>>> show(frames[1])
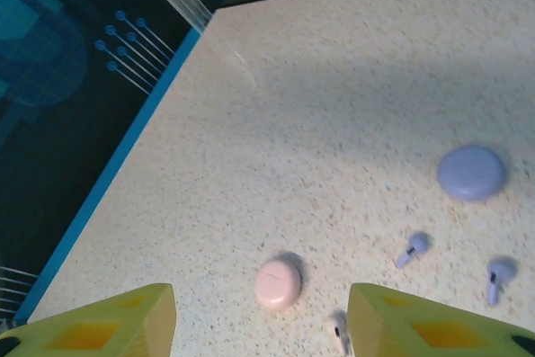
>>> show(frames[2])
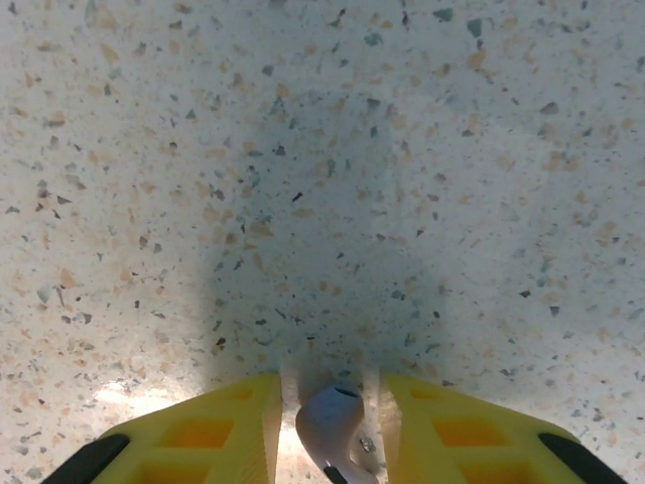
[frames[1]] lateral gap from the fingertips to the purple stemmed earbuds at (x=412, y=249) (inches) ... 5.1 right
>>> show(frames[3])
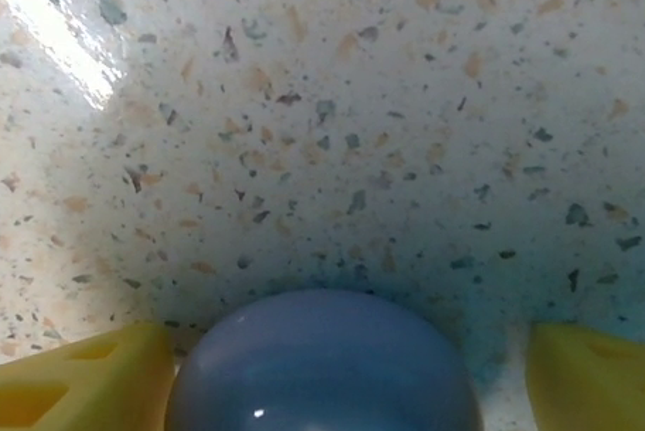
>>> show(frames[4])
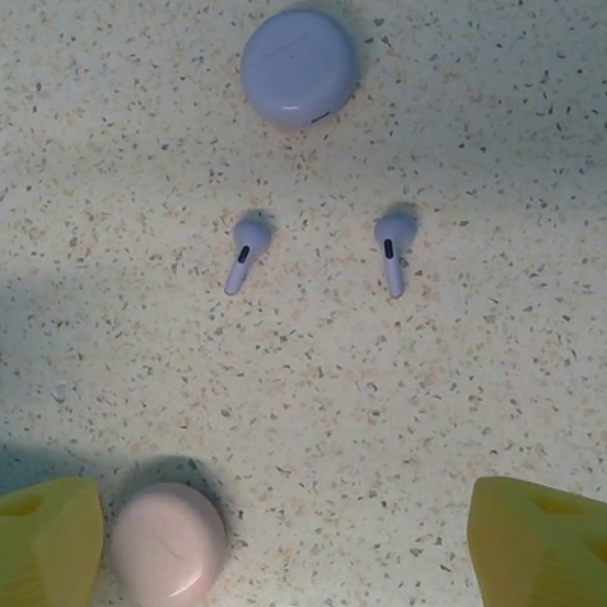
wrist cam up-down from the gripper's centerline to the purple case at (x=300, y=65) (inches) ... 1.8 up
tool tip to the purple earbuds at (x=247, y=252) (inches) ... 6.3
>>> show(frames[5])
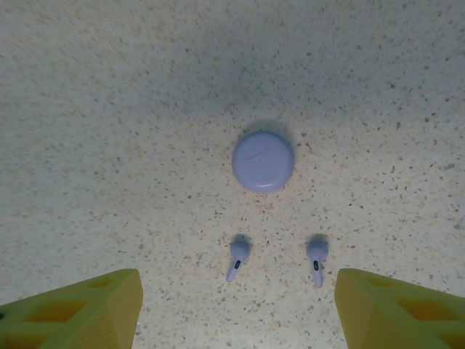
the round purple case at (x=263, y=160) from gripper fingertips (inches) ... 5.3
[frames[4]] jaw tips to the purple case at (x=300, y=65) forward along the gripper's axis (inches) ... 7.4
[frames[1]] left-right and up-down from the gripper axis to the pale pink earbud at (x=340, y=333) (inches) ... 2.8 right, 7.5 down
